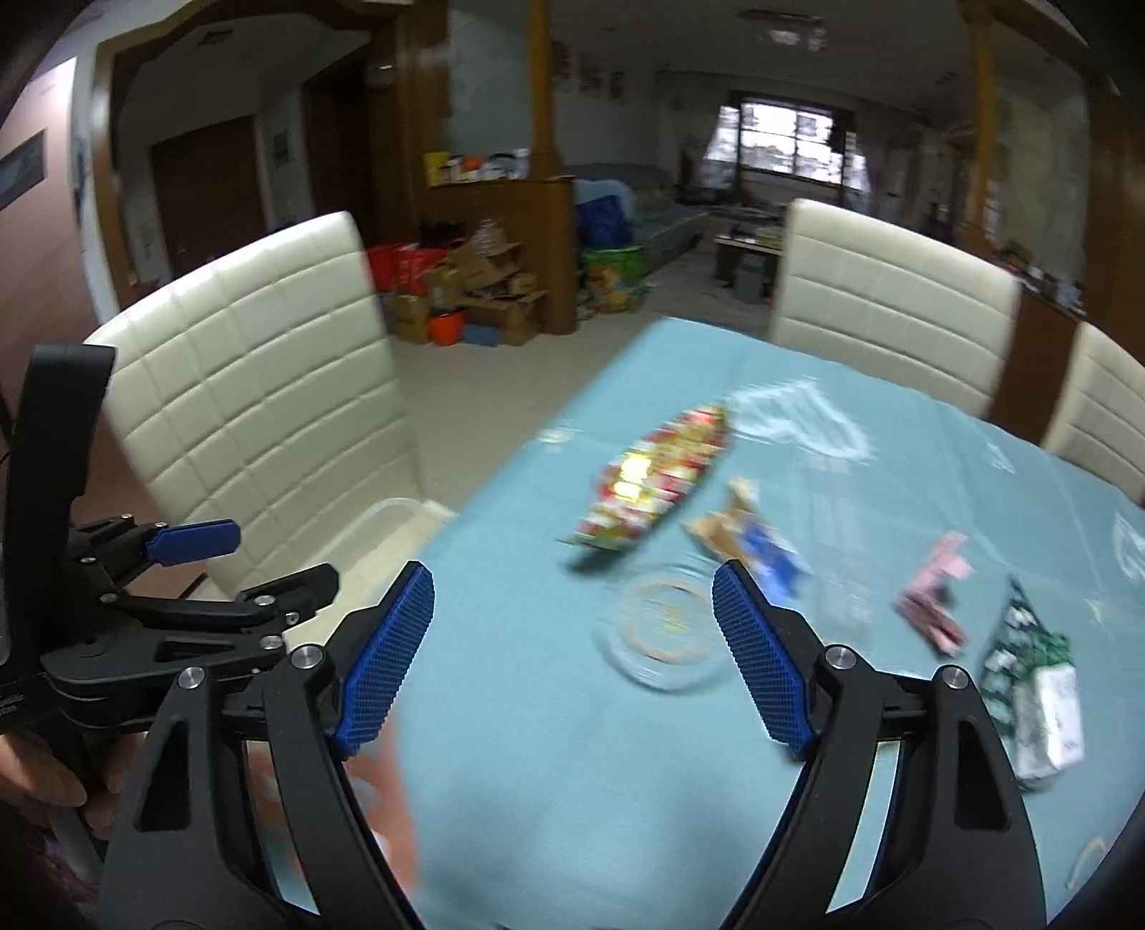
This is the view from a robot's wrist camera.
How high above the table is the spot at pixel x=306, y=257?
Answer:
About 149 mm
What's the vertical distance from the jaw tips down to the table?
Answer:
About 118 mm
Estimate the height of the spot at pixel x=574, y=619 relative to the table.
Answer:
About 0 mm
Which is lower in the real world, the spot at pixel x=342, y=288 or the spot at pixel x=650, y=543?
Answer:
The spot at pixel x=650, y=543
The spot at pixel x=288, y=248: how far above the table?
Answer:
About 169 mm
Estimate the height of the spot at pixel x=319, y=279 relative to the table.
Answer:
About 115 mm
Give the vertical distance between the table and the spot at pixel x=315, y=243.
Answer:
About 162 mm
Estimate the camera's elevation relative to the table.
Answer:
About 230 mm
